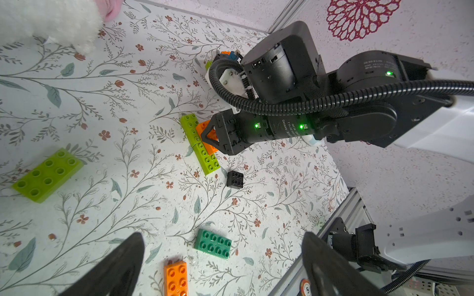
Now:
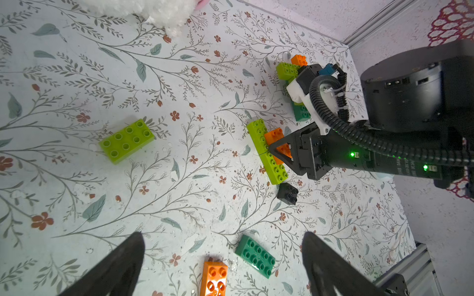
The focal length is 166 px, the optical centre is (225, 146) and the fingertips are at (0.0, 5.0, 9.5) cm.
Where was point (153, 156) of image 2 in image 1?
[87, 182]
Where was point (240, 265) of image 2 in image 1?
[201, 257]
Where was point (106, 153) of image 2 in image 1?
[24, 194]
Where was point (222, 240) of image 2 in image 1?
[179, 241]
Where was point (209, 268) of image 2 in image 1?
[167, 270]
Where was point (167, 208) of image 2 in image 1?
[113, 229]
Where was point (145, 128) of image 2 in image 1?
[69, 156]
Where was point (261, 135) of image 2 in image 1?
[191, 128]
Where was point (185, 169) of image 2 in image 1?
[126, 186]
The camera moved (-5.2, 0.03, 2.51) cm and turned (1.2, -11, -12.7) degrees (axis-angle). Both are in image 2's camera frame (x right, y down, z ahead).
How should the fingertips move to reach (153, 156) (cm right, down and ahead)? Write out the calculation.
Match in image 1: (87, 182)
Lens distortion: small
Corrected for the turn = (87, 182) rotated by (-1.2, 11, 12.7) degrees = (129, 157)
Shift in x = 129 - 153 = -24 px
Pixels from centre = 129 - 225 = -96 px
Depth = (focal length × move right - pixels from centre × move ahead) / shift = (166 × (-5.2) - (-96) × 2.51) / (-24) = (-863.2 - (-240.96)) / (-24) = -622.24 / (-24) = 25.9 cm
Right of the camera = (x - centre x) × depth / focal length = (153 - 225) × 25.9 / 166 = -11.2 cm
Down from the camera = (y - centre y) × depth / focal length = (156 - 146) × 25.9 / 166 = 1.6 cm
From the fingertips = (right, down, depth) - fingertips = (-11.2, 1.6, 25.9) - (0.0, 5.0, 9.5) = (-11.2, -3.4, 16.4) cm
Is that point where the fingertips would close? no
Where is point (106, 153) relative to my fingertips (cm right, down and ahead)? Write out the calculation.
Match in image 1: (24, 194)
Lens distortion: small
Corrected for the turn = (24, 194) rotated by (-1.2, 11, 12.7) degrees = (83, 154)
Shift in x = 83 - 106 = -23 px
Pixels from centre = 83 - 225 = -142 px
Depth = (focal length × move right - pixels from centre × move ahead) / shift = (166 × (-5.2) - (-142) × 2.51) / (-23) = (-863.2 - (-356.42)) / (-23) = -506.78 / (-23) = 22.0 cm
Right of the camera = (x - centre x) × depth / focal length = (106 - 225) × 22.0 / 166 = -15.8 cm
Down from the camera = (y - centre y) × depth / focal length = (153 - 146) × 22.0 / 166 = 0.9 cm
From the fingertips = (right, down, depth) - fingertips = (-15.8, 0.9, 22.0) - (0.0, 5.0, 9.5) = (-15.8, -4.1, 12.5) cm
Is that point where the fingertips would close? no
